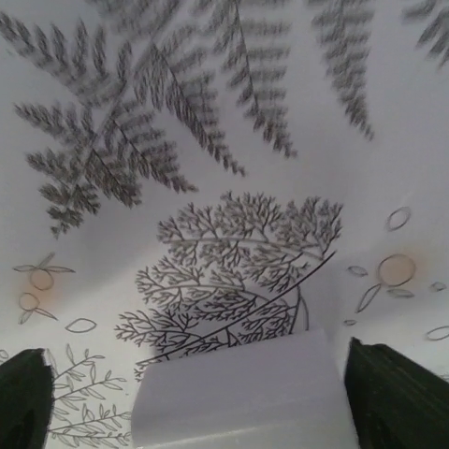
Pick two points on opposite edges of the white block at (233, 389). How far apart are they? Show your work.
True size: about 5.0 cm
Opposite edges: (139, 389), (344, 389)
Apparent size = 344 - 139 = 205 px
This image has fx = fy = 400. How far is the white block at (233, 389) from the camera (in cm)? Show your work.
Depth = focal length * true size / apparent size = 400 * 5.0 / 205 = 9.8 cm
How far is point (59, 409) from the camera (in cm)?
12.8
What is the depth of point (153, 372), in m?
0.112
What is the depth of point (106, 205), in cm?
10.4
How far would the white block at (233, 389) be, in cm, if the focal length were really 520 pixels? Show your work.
Depth = focal length * true size / apparent size = 520 * 5.0 / 205 = 12.7 cm
